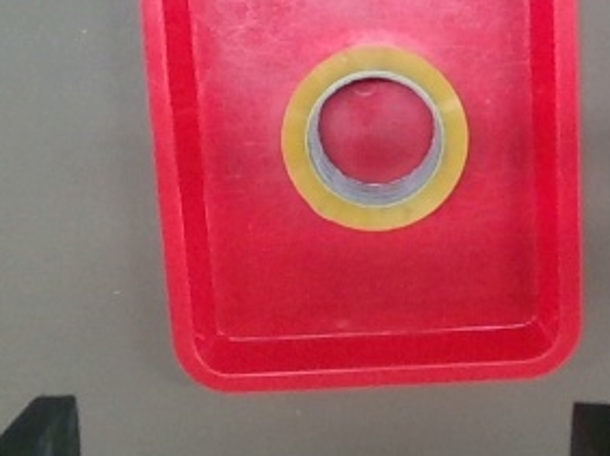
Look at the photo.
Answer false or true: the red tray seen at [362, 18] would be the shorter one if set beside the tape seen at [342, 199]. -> false
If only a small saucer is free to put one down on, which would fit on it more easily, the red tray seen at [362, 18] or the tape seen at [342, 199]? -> the tape
